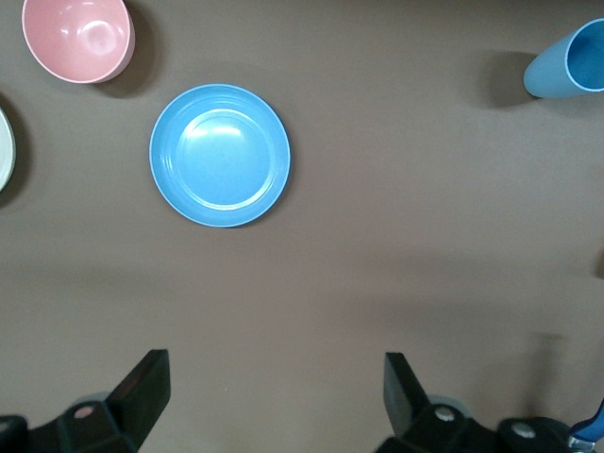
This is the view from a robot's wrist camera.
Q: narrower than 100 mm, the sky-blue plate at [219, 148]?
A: no
